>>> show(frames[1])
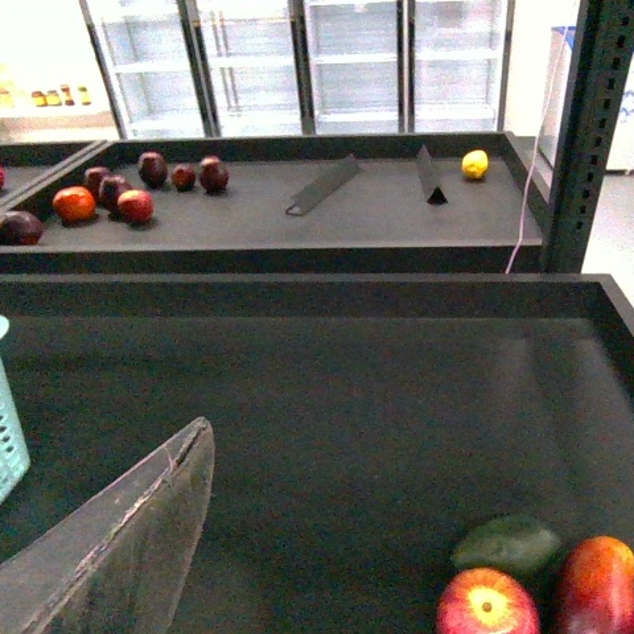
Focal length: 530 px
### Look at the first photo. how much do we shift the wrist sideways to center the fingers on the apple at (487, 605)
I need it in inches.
right: 2.8 inches

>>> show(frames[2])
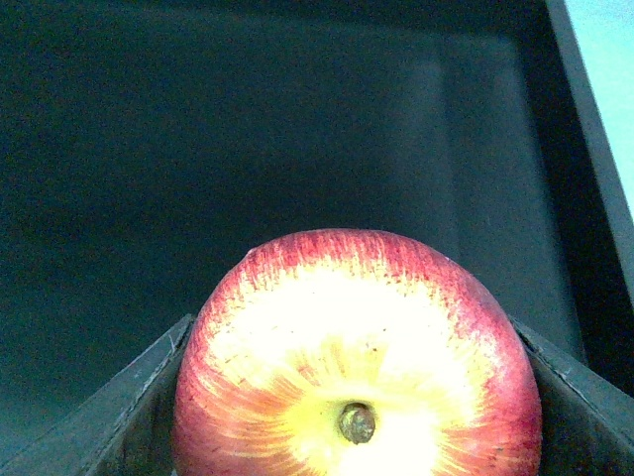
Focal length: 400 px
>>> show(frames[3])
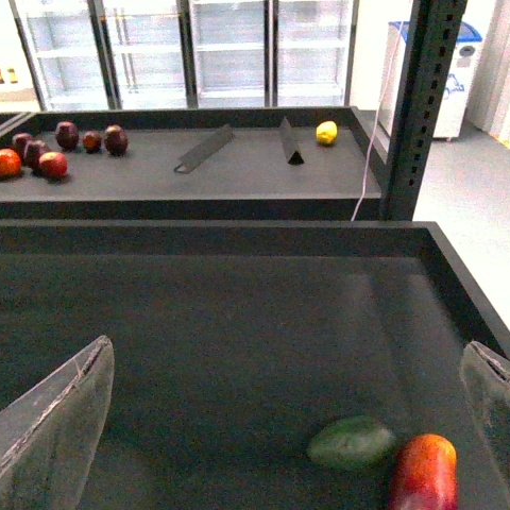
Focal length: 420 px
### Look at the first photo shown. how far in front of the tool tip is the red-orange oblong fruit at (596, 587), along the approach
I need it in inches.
7.2 inches

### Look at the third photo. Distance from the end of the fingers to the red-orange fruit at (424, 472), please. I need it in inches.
16.1 inches

